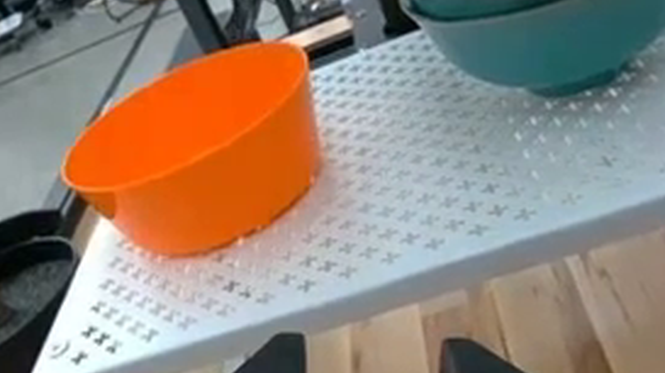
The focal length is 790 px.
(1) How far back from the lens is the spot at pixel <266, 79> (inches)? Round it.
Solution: Approx. 15 in.
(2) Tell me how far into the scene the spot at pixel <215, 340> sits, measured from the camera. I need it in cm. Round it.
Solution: Approx. 28 cm.
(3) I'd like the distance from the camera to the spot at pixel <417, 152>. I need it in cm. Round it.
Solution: Approx. 33 cm.
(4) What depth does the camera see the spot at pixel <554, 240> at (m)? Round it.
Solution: Approx. 0.26 m.
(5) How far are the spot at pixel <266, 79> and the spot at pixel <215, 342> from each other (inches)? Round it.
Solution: Approx. 6 in.
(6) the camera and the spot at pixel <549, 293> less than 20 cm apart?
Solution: No.
